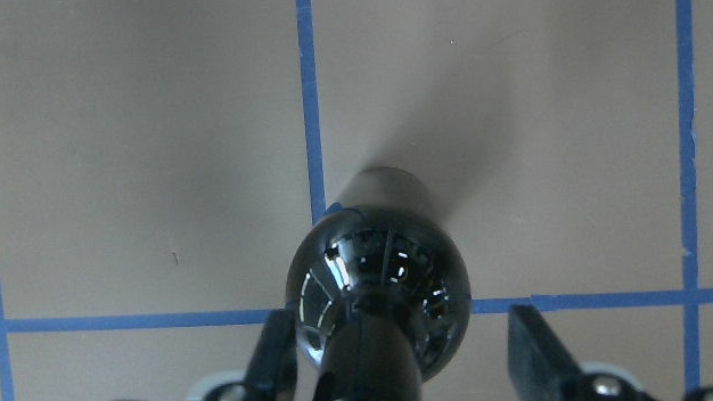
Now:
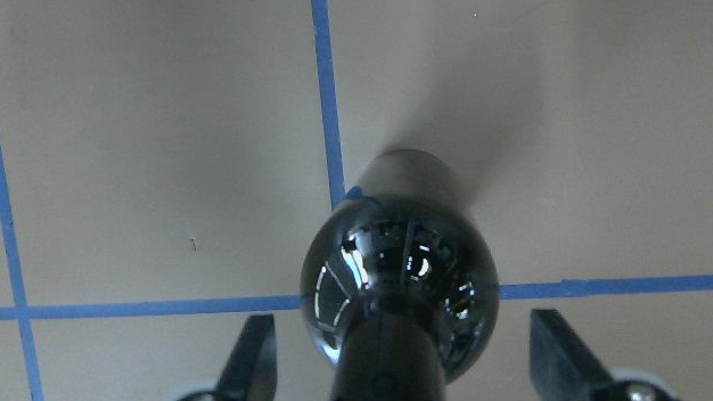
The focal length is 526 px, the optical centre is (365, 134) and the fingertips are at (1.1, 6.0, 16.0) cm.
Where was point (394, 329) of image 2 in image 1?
[376, 326]
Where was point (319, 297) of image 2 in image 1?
[304, 302]
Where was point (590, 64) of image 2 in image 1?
[559, 90]
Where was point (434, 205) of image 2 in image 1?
[412, 215]
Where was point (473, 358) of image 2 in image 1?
[445, 359]
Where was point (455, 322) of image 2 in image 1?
[430, 323]
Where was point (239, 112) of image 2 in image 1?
[225, 129]
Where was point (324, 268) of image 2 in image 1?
[308, 274]
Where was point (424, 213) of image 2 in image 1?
[402, 222]
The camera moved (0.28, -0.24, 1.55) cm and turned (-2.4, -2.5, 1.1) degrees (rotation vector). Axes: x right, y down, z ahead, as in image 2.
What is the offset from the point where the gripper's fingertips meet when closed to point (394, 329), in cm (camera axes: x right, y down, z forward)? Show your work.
In image 1: (376, 326)
Lens distortion: small
With the camera's turn undone = (376, 326) rotated by (2.4, 2.5, -1.1) degrees = (402, 301)
Parallax in y = 301 − 329 = -28 px
Pixels from centre = 301 − 134 = 167 px
Depth = (focal length × move down − pixels from centre × move ahead) / parallax = (526 × (-0.24) − 167 × 1.55) / (-28) = (-126.24 − 258.85) / (-28) = -385.09 / (-28) = 13.8 cm
Right of the camera = (x − centre x) × depth / focal length = (394 − 365) × 13.8 / 526 = 0.8 cm
Down from the camera = (y − centre y) × depth / focal length = (329 − 134) × 13.8 / 526 = 5.1 cm
From the fingertips = (right, down, depth) − fingertips = (0.8, 5.1, 13.8) − (1.1, 6.0, 16.0) = (-0.3, -0.9, -2.2) cm
Between the fingers? maybe
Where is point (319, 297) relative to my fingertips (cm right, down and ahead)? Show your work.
In image 1: (304, 302)
Lens distortion: small
With the camera's turn undone = (304, 302) rotated by (2.4, 2.5, -1.1) degrees = (331, 278)
Parallax in y = 278 − 297 = -19 px
Pixels from centre = 278 − 134 = 144 px
Depth = (focal length × move down − pixels from centre × move ahead) / parallax = (526 × (-0.24) − 144 × 1.55) / (-19) = (-126.24 − 223.2) / (-19) = -349.44 / (-19) = 18.4 cm
Right of the camera = (x − centre x) × depth / focal length = (319 − 365) × 18.4 / 526 = -1.6 cm
Down from the camera = (y − centre y) × depth / focal length = (297 − 134) × 18.4 / 526 = 5.7 cm
From the fingertips = (right, down, depth) − fingertips = (-1.6, 5.7, 18.4) − (1.1, 6.0, 16.0) = (-2.7, -0.3, 2.4) cm
Between the fingers? no
